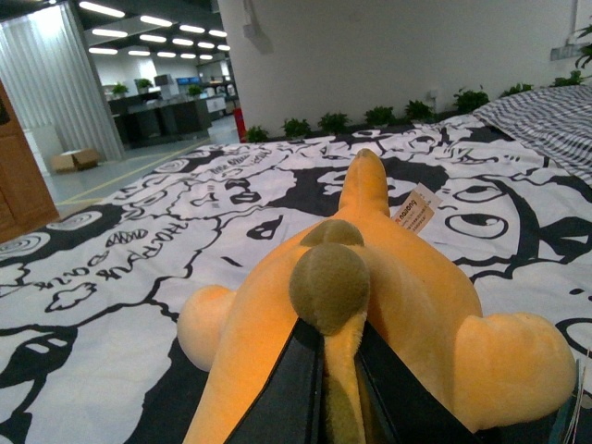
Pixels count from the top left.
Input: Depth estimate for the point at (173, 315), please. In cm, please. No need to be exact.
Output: 42 cm
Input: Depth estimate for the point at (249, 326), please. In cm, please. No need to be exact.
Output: 11 cm
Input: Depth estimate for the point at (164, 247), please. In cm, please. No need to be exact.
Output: 64 cm
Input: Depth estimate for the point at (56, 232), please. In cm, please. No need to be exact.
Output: 83 cm
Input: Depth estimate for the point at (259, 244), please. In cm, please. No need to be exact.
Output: 56 cm
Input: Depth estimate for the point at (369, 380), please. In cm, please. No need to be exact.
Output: 7 cm
